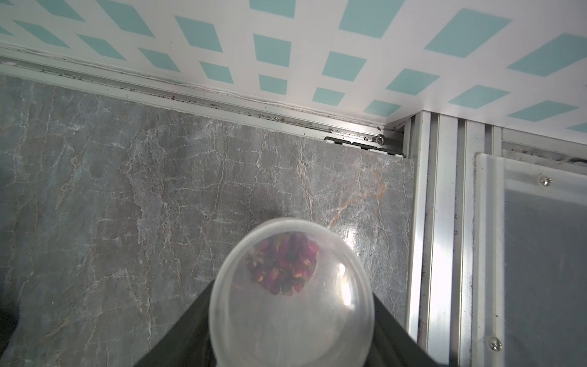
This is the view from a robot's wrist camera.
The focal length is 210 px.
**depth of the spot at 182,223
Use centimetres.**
18.3 centimetres

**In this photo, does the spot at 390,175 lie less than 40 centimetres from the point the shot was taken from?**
Yes

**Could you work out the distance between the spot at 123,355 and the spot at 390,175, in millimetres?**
272 millimetres

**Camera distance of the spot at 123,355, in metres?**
0.164 metres

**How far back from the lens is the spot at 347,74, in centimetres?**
18.1 centimetres

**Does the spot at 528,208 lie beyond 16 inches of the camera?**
No

